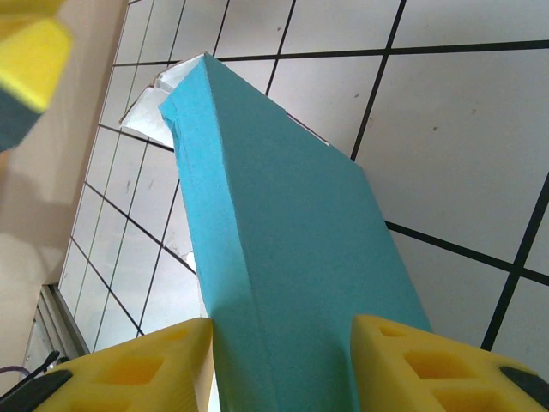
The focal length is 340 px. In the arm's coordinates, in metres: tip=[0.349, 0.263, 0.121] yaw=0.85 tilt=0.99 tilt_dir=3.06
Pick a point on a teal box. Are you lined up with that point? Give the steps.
Teal box: at (296, 255)
Going straight down, the gripper lands at: (281, 334)
Gap right in the image ≈ 0.004 m
Gap up in the image ≈ 0.021 m
Image right, in the arm's axes = (cos(yaw), sin(yaw)) = (cos(0.85), sin(0.85)) = (0.660, 0.751)
Image up, in the arm's axes = (-sin(yaw), cos(yaw)) = (-0.751, 0.660)
Move = gap right × image right + gap up × image up = 0.004 × (0.660, 0.751) + 0.021 × (-0.751, 0.660) = (-0.013, 0.017) m
New position = tip + move = (0.349, 0.263) + (-0.013, 0.017) = (0.336, 0.280) m
Distance to move = √((-0.013)² + 0.017²) = 0.021 m
Lined up (within 0.02 m)? 0.021 ≥ 0.02, so no
